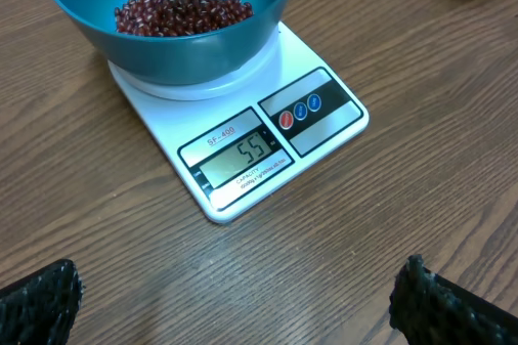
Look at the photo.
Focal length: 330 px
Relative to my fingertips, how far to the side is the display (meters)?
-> 0.005m to the right
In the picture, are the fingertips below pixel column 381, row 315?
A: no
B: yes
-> A
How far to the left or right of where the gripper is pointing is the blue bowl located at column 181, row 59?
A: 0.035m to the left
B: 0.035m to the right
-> A
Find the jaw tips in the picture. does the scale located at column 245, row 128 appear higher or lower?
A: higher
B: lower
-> A
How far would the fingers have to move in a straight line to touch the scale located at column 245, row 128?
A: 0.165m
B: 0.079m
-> A
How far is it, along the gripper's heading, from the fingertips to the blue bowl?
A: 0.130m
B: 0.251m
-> A
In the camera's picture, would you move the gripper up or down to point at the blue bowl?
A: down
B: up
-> B
